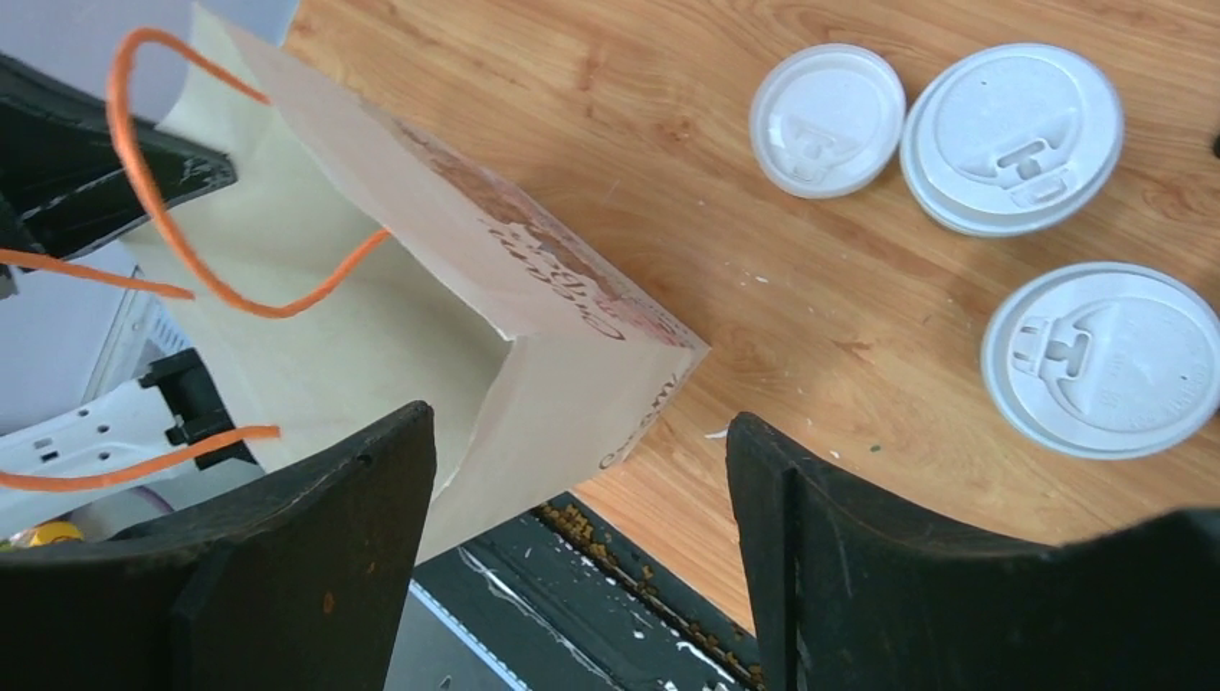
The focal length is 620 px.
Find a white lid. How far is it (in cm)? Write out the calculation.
Location: (827, 108)
Opposite edges: (827, 45), (827, 196)
Size in pixels = 196 − 45 = 151 px
Actual size ≈ 9.5 cm
Distance from the camera = focal length × actual size ÷ size in pixels = 620 × 9.5 ÷ 151 = 39.0 cm
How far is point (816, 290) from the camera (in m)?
0.412
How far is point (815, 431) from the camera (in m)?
0.411
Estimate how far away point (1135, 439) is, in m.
0.263
